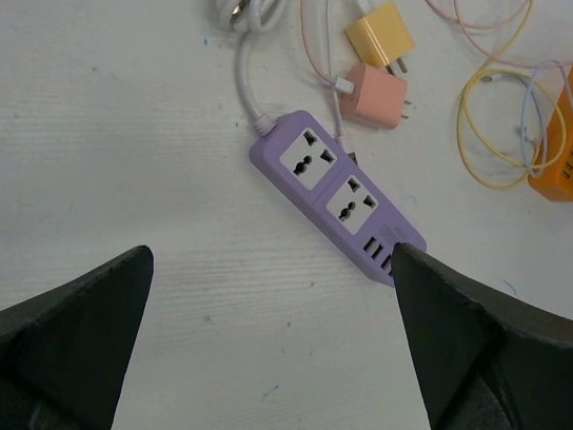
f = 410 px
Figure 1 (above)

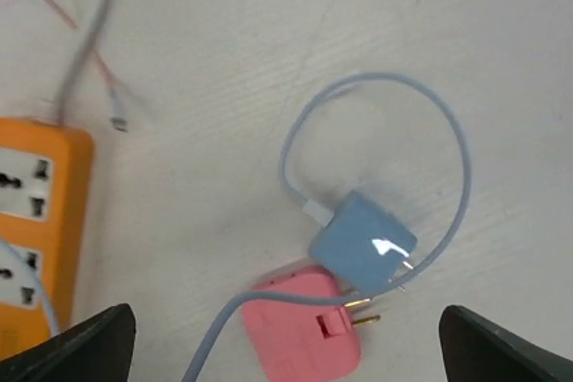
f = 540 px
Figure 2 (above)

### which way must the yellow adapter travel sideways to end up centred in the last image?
right

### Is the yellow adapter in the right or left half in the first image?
right

